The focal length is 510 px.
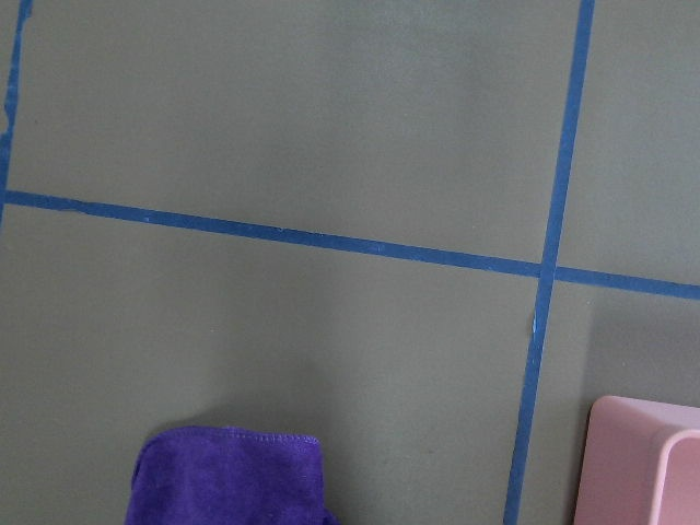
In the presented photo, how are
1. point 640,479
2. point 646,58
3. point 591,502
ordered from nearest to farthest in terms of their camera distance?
point 640,479 → point 591,502 → point 646,58

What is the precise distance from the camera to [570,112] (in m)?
0.356

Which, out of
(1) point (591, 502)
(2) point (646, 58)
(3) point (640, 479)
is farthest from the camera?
(2) point (646, 58)

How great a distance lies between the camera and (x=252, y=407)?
1.202ft

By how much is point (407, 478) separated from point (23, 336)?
0.975 feet

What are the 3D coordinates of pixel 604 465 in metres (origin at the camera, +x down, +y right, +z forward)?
(0.129, 0.160, 0.319)

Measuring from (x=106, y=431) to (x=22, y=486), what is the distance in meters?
0.076

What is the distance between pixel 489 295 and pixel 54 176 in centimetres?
32.5

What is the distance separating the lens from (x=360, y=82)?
1.181 ft

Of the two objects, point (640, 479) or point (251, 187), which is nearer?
point (640, 479)

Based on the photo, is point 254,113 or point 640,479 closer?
point 640,479

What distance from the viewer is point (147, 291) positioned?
366 millimetres

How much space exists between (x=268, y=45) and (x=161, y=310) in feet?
0.673

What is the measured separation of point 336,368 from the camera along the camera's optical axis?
1.191 ft

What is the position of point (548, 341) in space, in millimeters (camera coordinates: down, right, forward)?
(57, 139, 358)

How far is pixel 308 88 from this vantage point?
0.361m

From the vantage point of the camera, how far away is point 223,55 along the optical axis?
1.189ft

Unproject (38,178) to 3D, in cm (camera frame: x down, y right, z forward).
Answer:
(-6.0, -22.7, 36.7)

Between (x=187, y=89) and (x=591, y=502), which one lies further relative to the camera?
(x=187, y=89)

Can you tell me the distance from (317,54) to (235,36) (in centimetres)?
6.0

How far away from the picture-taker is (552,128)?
1.169ft

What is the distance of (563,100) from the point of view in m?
0.356

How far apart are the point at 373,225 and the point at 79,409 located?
0.829 ft
